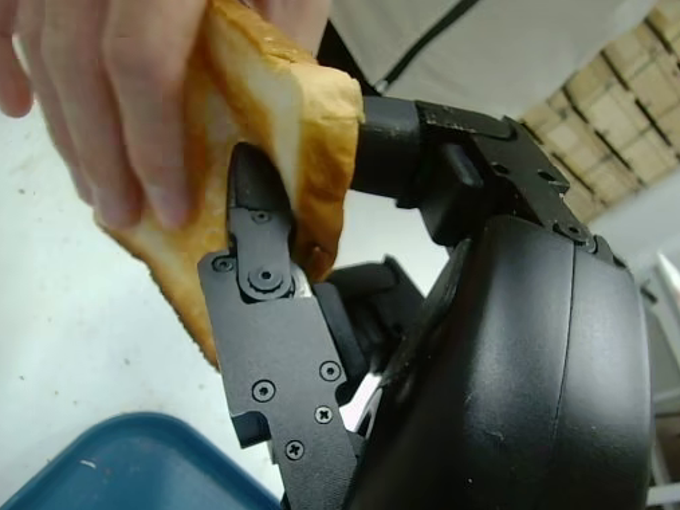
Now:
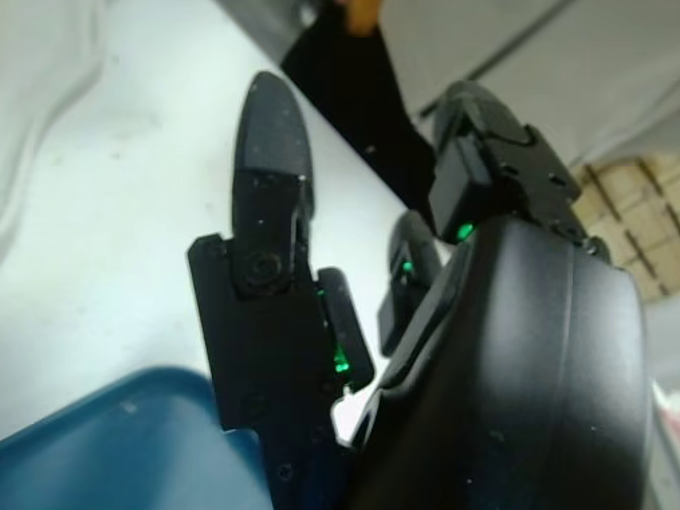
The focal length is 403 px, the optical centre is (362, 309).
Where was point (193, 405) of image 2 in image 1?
[159, 441]
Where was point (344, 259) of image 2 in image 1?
hidden
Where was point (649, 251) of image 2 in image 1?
[662, 118]
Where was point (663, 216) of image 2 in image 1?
[674, 76]
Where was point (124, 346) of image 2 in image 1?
[75, 401]
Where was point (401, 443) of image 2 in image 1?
on the gripper
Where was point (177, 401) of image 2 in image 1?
[142, 442]
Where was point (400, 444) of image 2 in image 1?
on the gripper
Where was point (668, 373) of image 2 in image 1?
out of view
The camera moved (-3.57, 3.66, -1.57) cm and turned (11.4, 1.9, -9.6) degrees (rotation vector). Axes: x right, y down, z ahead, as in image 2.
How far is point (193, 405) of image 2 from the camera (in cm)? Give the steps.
Same point in image 1: (159, 441)
Lens distortion: small
Without the rotation = (159, 441) rotated by (-11.4, -1.9, 9.6) degrees = (96, 498)
Disparity in x = 96 − 193 = -97 px
Pixels from centre = 96 − 362 = -266 px
Depth = (focal length × move right − pixels from centre × move ahead) / disparity = (403 × (-3.57) − (-266) × (-1.57)) / (-97) = (-1438.71 − 417.62) / (-97) = -1856.33 / (-97) = 19.1 cm
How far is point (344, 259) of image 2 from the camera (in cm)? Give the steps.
Same point in image 1: hidden, so can't triangulate
Estimated depth ≈ 35.3 cm
